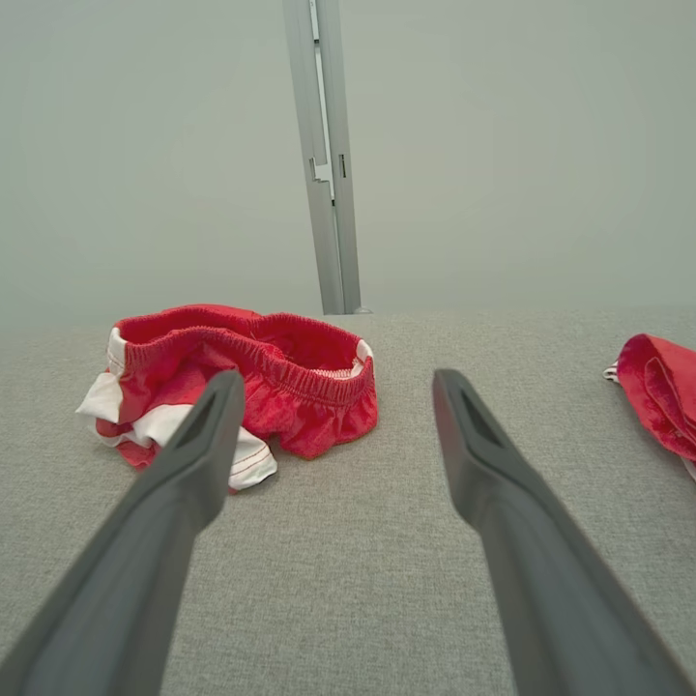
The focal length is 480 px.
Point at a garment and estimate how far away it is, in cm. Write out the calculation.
Pixel: (142, 409)
Endpoints: (94, 382), (377, 416)
Size in pixels = √((377 − 94)² + (416 − 382)²) = 285 px
Actual size ≈ 19.2 cm
Distance = focal length × actual size ÷ size in pixels = 480 × 19.2 ÷ 285 = 32.3 cm
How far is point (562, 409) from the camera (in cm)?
32.9
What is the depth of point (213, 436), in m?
0.09
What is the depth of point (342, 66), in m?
0.69
